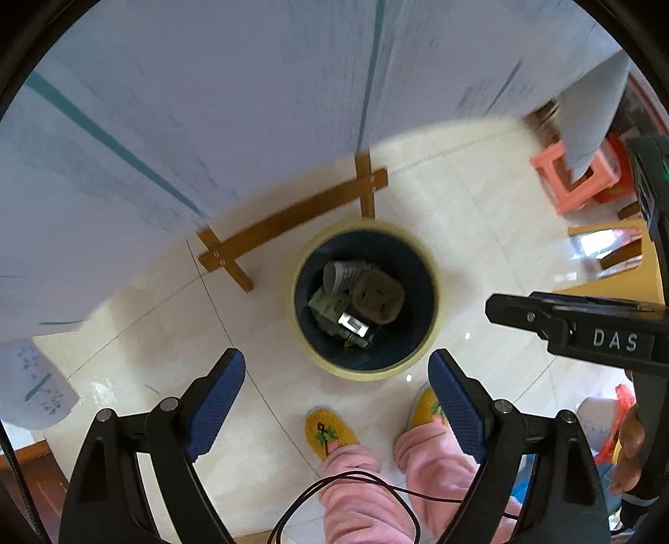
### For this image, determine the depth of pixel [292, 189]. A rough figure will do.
The distance from the camera to pixel [292, 189] comes out to 64 centimetres.

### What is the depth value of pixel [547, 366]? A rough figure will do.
The distance from the camera to pixel [547, 366] is 58 centimetres.

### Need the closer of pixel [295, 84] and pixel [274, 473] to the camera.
Of pixel [295, 84] and pixel [274, 473], the shallower in depth is pixel [295, 84].

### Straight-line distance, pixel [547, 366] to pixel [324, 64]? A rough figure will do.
The actual distance between pixel [547, 366] and pixel [324, 64] is close to 93 centimetres.

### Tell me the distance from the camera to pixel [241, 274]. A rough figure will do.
In this image, the depth of pixel [241, 274] is roughly 54 centimetres.

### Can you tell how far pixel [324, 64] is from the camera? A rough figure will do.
Pixel [324, 64] is at a depth of 6 centimetres.

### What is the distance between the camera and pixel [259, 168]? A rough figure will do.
Pixel [259, 168] appears at a camera distance of 11 centimetres.

